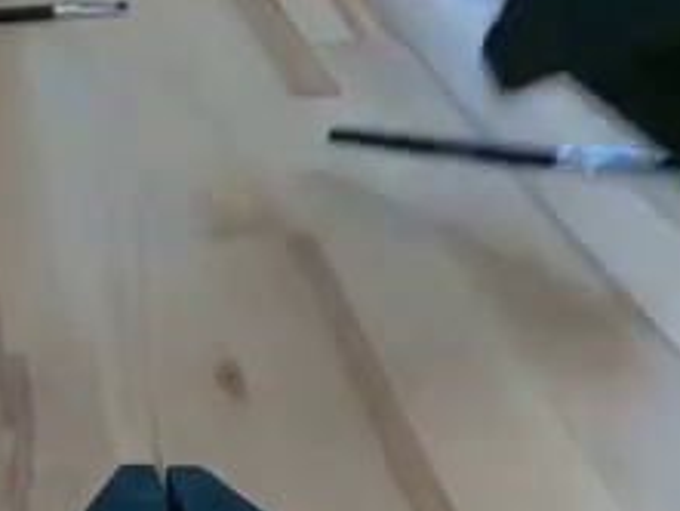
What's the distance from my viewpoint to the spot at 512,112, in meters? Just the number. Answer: 0.465
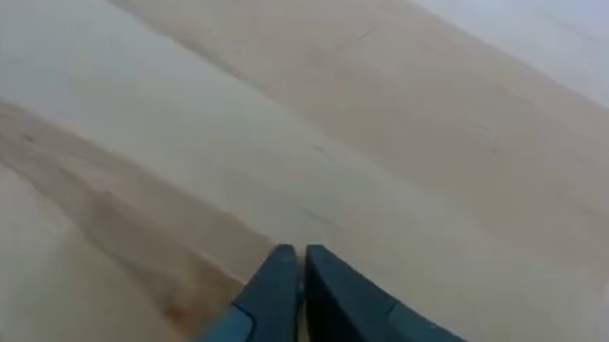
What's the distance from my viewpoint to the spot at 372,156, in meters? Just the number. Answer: 0.118
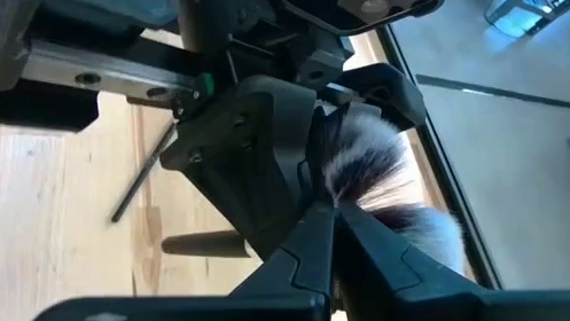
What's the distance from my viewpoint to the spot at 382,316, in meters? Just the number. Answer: 0.066
